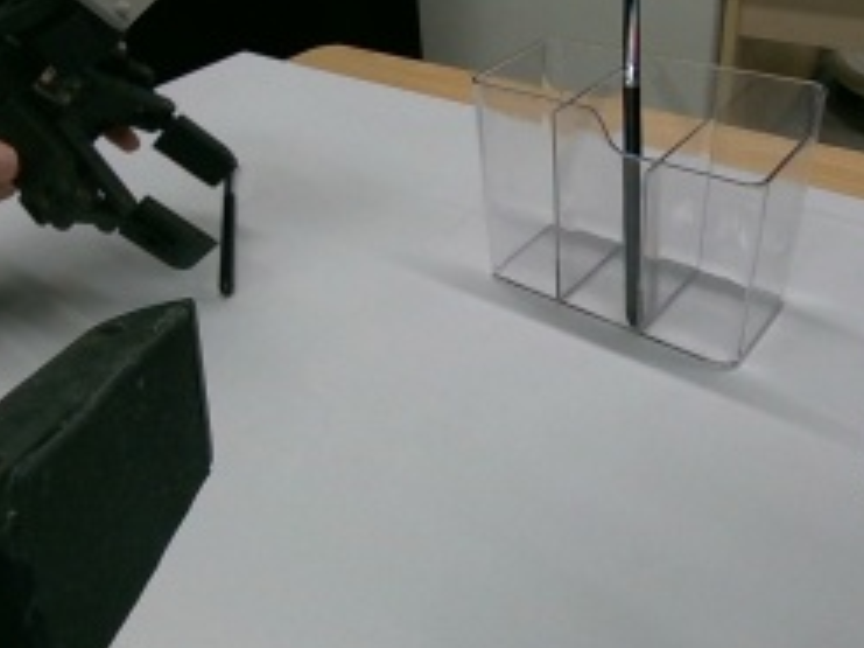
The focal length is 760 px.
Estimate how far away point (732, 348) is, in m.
0.303
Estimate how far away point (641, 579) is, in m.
0.237
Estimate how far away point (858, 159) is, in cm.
47.7
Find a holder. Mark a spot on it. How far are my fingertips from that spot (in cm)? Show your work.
Where the fingertips would meet: at (530, 327), depth: about 11.2 cm
Holder: at (732, 120), depth: about 31.0 cm
Ahead = object depth - fingertip depth = 31.0 - 11.2 = 19.8 cm
Right of the fingertips: about 9.8 cm
Down from the fingertips: about -7.3 cm
Total distance = sqrt(ahead^2 + right^2 + down^2) = sqrt(19.8^2 + 9.8^2 + (-7.3)^2) = 23.3 cm
